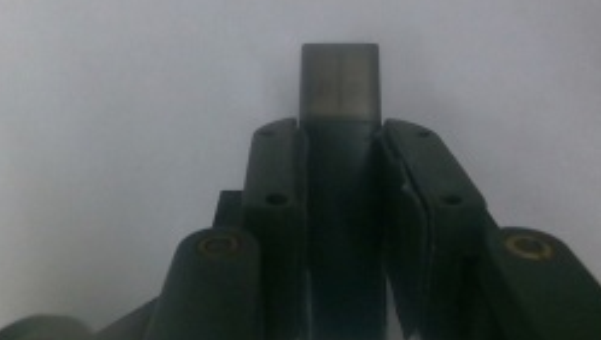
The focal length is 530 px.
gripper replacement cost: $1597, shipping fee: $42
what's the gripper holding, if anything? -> it looks like it's got a dark rectangular object with a paler greyish end between its fingers.
Could you estimate how far the spot at pixel (225, 131) is from the camera, in inches? Round it. Number only. -> 5
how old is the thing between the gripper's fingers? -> i can't tell its age from a photo.
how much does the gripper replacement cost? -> the gripper replacement costs $1597.
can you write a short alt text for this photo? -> a dark robot gripper seen from above against a plain pale background, with a blocky item between its fingers.
Which is at a greater distance from the camera, the spot at pixel (498, 100) or the small grey block at (339, 83)? -> spot at pixel (498, 100)
How far from the camera would you say the spot at pixel (232, 97) is, in inches? Round it. Number only. -> 5
